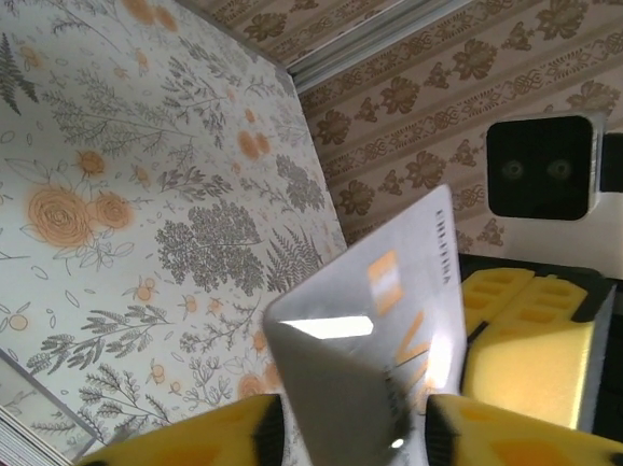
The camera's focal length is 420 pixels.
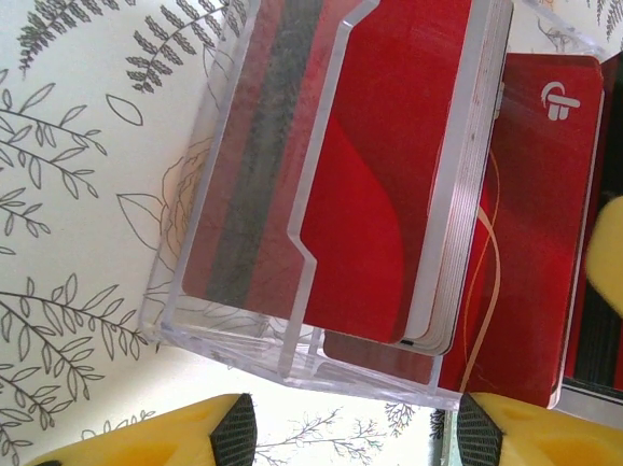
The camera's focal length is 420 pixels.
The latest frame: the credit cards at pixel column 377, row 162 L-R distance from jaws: right by 4 mm
